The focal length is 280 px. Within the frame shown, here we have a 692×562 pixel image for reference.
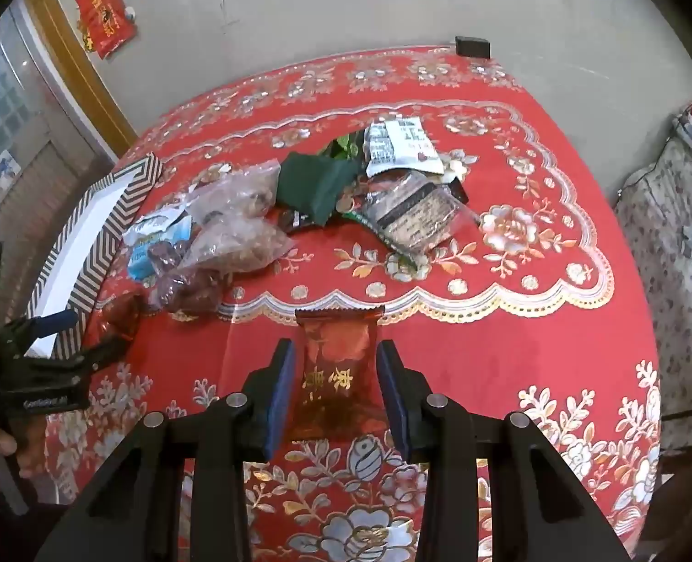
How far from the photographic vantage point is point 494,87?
290mm

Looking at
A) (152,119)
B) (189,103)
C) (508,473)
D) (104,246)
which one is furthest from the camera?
(152,119)

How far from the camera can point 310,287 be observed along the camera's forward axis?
0.616ft

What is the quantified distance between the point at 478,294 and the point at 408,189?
0.081m

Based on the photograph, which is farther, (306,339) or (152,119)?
(152,119)

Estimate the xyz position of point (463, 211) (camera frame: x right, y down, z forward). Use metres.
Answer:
(0.076, -0.045, 0.168)

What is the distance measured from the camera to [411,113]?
0.277m

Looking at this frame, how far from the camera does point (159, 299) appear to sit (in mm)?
159

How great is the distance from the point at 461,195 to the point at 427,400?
0.531ft

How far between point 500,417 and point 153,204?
16.42 inches

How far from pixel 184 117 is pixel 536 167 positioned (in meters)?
0.641

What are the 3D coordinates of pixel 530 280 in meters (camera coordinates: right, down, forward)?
(0.121, 0.000, 0.156)

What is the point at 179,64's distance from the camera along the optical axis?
463 millimetres

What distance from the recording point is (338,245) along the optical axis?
0.201 metres

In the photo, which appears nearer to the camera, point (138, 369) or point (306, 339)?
point (306, 339)

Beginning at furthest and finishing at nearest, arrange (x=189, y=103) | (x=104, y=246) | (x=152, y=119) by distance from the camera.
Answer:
1. (x=152, y=119)
2. (x=189, y=103)
3. (x=104, y=246)

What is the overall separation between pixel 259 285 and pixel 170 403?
0.113 meters

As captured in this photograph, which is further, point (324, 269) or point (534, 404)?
point (324, 269)

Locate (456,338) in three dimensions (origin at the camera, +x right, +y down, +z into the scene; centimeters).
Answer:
(6.4, 3.3, 15.2)

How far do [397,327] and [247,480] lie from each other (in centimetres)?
13.1

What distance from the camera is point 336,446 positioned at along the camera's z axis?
0.134 metres

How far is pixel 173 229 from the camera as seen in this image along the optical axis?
8.81 inches

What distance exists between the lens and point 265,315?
18.4 cm
